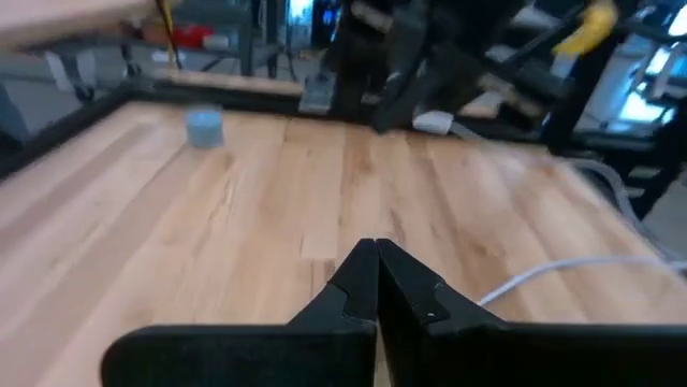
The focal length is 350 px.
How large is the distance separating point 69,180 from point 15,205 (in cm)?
5.4

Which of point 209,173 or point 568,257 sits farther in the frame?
point 209,173

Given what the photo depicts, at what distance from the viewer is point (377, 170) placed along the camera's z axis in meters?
0.475

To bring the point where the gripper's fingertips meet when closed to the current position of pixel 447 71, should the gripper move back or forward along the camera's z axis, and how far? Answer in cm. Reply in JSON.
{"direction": "forward", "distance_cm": 15.1}

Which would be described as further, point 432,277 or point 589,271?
point 589,271

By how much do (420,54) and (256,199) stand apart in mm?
231

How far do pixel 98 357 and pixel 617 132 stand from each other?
2.613ft

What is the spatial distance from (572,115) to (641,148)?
147 mm

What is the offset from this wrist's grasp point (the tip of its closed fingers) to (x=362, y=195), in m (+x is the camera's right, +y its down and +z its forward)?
(0.009, -0.022, 0.311)

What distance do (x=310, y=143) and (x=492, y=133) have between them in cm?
31.1

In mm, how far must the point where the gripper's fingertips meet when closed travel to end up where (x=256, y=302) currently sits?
199

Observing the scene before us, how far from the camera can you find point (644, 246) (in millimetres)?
394

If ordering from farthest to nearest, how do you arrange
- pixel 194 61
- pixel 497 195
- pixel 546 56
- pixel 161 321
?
1. pixel 194 61
2. pixel 497 195
3. pixel 546 56
4. pixel 161 321

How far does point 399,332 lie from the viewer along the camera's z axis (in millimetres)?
75

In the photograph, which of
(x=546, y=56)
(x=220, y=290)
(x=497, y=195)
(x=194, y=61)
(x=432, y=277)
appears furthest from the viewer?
(x=194, y=61)

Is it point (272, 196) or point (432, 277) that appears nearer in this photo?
point (432, 277)

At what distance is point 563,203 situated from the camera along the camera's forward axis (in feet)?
1.485

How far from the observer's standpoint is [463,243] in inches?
14.39

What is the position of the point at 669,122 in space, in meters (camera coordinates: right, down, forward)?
(0.564, -0.131, 0.601)

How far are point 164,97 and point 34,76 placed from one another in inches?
110.49

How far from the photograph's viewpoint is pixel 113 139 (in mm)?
467

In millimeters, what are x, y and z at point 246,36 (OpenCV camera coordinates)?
(-555, -894, 1919)

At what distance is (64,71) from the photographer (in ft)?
7.620

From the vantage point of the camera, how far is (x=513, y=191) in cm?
46.6

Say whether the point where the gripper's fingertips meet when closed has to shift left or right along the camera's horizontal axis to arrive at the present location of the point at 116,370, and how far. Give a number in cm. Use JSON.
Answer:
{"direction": "left", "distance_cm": 3.4}

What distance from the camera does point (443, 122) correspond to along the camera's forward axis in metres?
0.566

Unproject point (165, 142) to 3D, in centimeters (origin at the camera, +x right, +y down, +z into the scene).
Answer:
(-24.9, -7.6, 47.7)
